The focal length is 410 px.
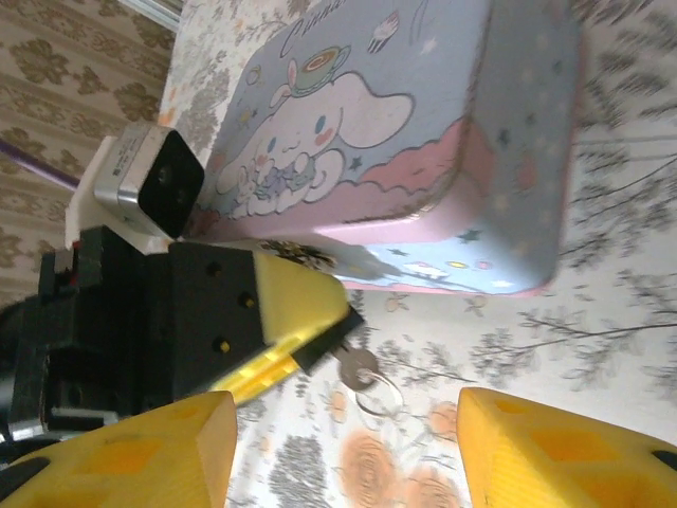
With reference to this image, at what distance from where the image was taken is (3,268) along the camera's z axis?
56.7 cm

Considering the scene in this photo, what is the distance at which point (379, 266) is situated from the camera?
161 millimetres

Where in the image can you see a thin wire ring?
[379,400]

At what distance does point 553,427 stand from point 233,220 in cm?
14.3

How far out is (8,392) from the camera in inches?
5.48

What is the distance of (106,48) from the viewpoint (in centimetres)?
66.7

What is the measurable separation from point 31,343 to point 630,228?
0.21 metres

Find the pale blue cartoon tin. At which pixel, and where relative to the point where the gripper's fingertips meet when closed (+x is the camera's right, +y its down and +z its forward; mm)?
(423,137), offset (21, -68, 20)

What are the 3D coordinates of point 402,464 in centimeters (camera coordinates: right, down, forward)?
(3.0, 10.4, 20.3)

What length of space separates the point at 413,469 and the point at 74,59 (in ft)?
2.46

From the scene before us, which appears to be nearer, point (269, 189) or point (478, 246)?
point (478, 246)

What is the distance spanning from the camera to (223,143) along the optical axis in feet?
0.72

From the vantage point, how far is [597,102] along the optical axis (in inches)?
6.71

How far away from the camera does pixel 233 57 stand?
0.47 metres

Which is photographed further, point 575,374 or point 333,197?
point 575,374

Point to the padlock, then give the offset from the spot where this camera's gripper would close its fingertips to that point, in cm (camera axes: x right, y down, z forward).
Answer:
(341, 324), offset (-0.1, -0.7, 7.2)

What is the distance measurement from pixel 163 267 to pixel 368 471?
5.88 inches

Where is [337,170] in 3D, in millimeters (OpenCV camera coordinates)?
(-1, -27, 136)

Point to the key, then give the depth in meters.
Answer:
(358,367), 0.237 meters

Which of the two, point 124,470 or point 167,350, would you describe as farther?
point 167,350

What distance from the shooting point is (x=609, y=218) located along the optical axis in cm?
15.8
